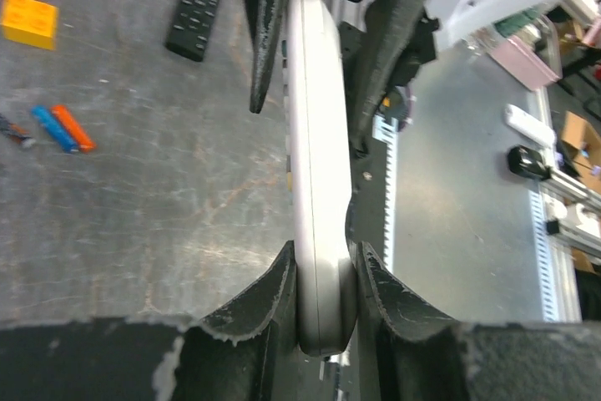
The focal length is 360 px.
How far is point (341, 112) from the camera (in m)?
0.131
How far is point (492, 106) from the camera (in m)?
0.702
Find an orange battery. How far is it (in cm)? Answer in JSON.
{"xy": [58, 110], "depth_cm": 29.4}
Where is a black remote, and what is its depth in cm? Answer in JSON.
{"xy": [194, 25], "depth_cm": 38.1}
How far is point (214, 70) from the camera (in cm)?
39.4
